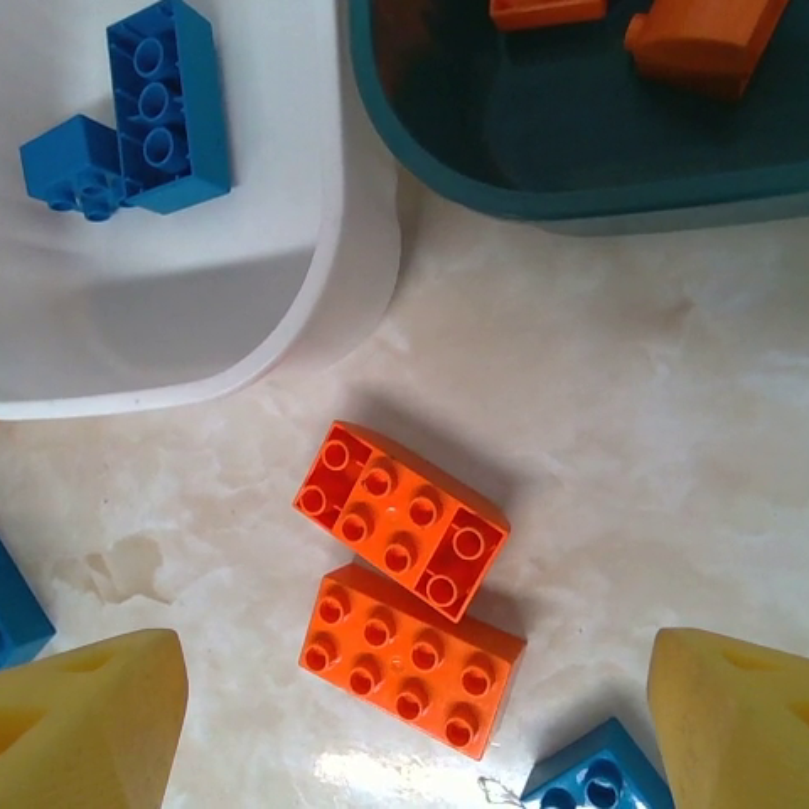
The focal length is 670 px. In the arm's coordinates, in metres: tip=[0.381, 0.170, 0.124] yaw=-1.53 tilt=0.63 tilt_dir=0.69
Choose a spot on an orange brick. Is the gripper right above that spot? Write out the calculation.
Orange brick: pixel (376, 644)
Going straight down, the gripper lands at: (567, 542)
Error right in the picture ~ -0.053 m
Error up in the picture ~ -0.030 m
Picture right, in the arm's axes = (cos(yaw), sin(yaw)) = (cos(-1.53), sin(-1.53)) = (0.041, -0.999)
Picture up, in the arm's axes = (-sin(yaw), cos(yaw)) = (0.999, 0.041)
Move = error right * picture right + error up * picture up = -0.053 * (0.041, -0.999) + (-0.030) * (0.999, 0.041) = (-0.032, 0.052) m
Target = tip + move = (0.381, 0.170) + (-0.032, 0.052) = (0.349, 0.222) m
Distance to move = sqrt((-0.032)**2 + 0.052**2) = 0.061 m
Lined up (within 0.02 m)? 0.061 >= 0.02, so no
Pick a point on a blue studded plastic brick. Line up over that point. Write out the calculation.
Blue studded plastic brick: pixel (164, 58)
Going straight down, the gripper lands at: (567, 542)
Error right in the picture ~ -0.126 m
Error up in the picture ~ 0.159 m
Picture right, in the arm's axes = (cos(yaw), sin(yaw)) = (cos(-1.53), sin(-1.53)) = (0.041, -0.999)
Picture up, in the arm's axes = (-sin(yaw), cos(yaw)) = (0.999, 0.041)
Move = error right * picture right + error up * picture up = -0.126 * (0.041, -0.999) + 0.159 * (0.999, 0.041) = (0.154, 0.132) m
Target = tip + move = (0.381, 0.170) + (0.154, 0.132) = (0.535, 0.302) m
Distance to move = sqrt(0.154**2 + 0.132**2) = 0.203 m
Lined up before moving (within 0.02 m)? 0.203 >= 0.02, so no
